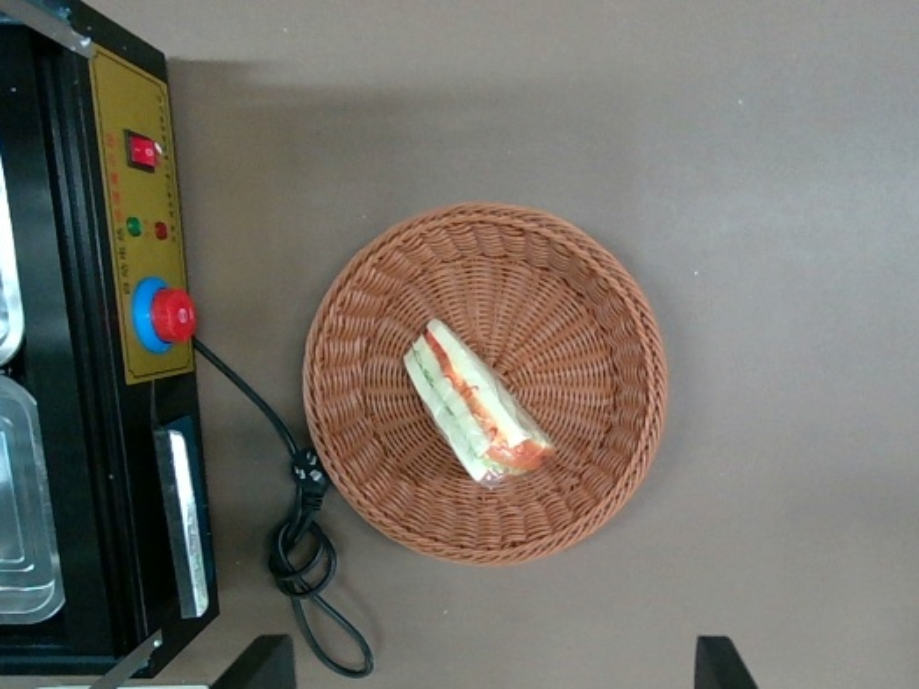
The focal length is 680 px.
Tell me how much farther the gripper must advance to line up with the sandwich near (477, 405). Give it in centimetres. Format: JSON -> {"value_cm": 34.5}
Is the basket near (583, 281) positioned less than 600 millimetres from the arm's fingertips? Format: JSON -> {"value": true}
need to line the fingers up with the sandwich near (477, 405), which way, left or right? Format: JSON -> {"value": "left"}
